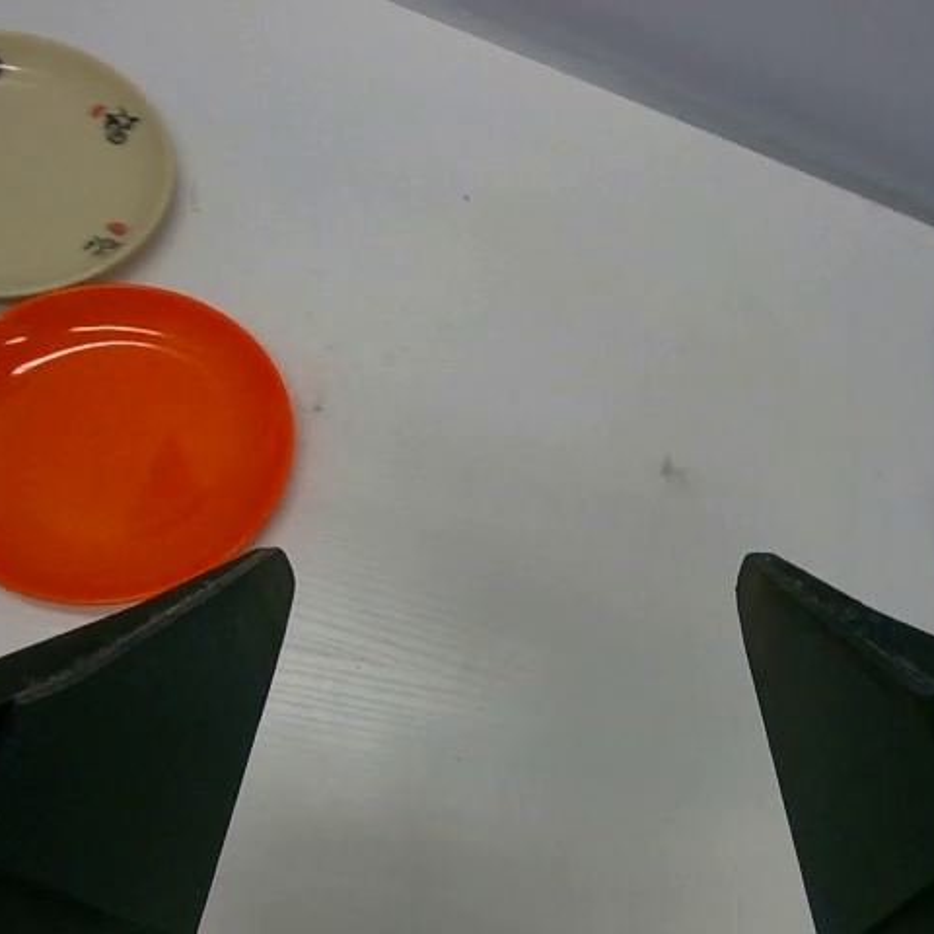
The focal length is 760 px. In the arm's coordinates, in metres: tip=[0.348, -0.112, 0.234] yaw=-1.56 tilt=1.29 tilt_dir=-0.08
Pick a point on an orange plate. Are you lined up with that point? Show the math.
Orange plate: at (104, 440)
Spot straight below the gripper: (383, 691)
Gap right in the image ≈ -0.135 m
Gap up in the image ≈ 0.104 m
Image right, in the arm's axes = (cos(yaw), sin(yaw)) = (cos(-1.56), sin(-1.56)) = (0.011, -1.000)
Image up, in the arm's axes = (-sin(yaw), cos(yaw)) = (1.000, 0.011)
Move = gap right * image right + gap up * image up = -0.135 * (0.011, -1.000) + 0.104 * (1.000, 0.011) = (0.103, 0.136) m
New position = tip + move = (0.348, -0.112) + (0.103, 0.136) = (0.451, 0.024) m
Distance to move = sqrt(0.103^2 + 0.136^2) = 0.171 m
Lined up (within 0.02 m)? 0.171 >= 0.02, so no
